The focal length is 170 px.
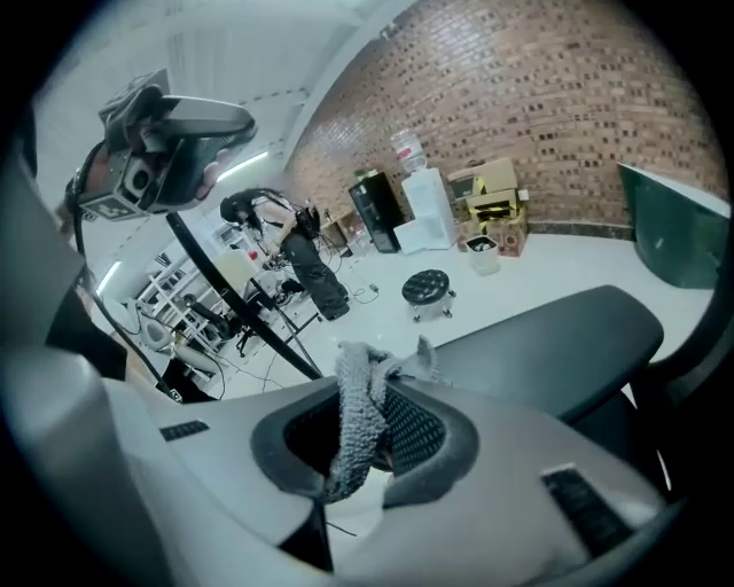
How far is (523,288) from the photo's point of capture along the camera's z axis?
3.136ft

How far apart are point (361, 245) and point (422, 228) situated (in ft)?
3.78

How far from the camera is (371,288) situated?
190.4cm

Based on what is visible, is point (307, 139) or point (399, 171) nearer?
point (399, 171)

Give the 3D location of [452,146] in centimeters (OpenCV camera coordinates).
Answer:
(81.4, -144.5, 130.1)

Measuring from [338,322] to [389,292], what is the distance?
594mm

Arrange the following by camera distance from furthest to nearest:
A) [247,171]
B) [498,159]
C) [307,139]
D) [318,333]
[247,171]
[307,139]
[318,333]
[498,159]

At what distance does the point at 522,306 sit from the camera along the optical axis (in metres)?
0.88

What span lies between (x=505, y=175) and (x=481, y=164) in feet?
0.75

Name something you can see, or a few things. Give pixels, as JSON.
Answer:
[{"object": "grey knitted cloth", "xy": [358, 427]}]

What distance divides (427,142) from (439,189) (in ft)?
1.77

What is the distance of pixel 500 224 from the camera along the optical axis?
3.796ft

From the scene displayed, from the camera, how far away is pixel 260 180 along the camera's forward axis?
331.4 centimetres

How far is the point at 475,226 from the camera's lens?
1.35 m

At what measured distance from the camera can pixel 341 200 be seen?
2.98 metres

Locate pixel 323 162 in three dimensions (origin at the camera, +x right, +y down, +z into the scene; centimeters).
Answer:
(-79.9, -230.0, 256.8)

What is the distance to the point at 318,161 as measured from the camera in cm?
262.0

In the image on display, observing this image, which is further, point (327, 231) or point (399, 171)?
point (327, 231)
